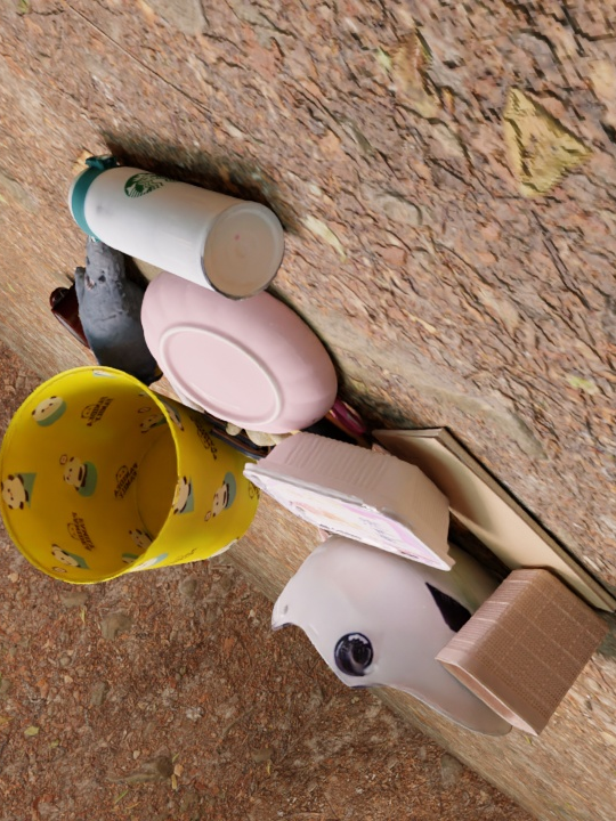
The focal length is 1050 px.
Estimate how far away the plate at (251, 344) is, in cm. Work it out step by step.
Edges: (144, 339), (337, 376)
True size across the view ~ 17.0 cm
Size in the image = sqrt((337 - 144)**2 + (376 - 339)**2) = 197 px
Depth = focal length * true size / size in the image = 1050 * 17.0 / 197 = 90.6 cm
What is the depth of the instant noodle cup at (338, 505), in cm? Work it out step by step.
Edges: (245, 465), (448, 536)
True size across the view ~ 19.0 cm
Size in the image = sqrt((448 - 245)**2 + (536 - 465)**2) = 215 px
Depth = focal length * true size / size in the image = 1050 * 19.0 / 215 = 92.8 cm
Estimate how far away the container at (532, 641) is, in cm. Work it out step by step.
Edges: (577, 594), (483, 701)
True size across the view ~ 12.1 cm
Size in the image = sqrt((577 - 483)**2 + (701 - 594)**2) = 142 px
Depth = focal length * true size / size in the image = 1050 * 12.1 / 142 = 89.5 cm
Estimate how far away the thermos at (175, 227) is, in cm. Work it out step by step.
Edges: (69, 190), (282, 261)
True size across the view ~ 16.7 cm
Size in the image = sqrt((282 - 69)**2 + (261 - 190)**2) = 225 px
Depth = focal length * true size / size in the image = 1050 * 16.7 / 225 = 77.9 cm
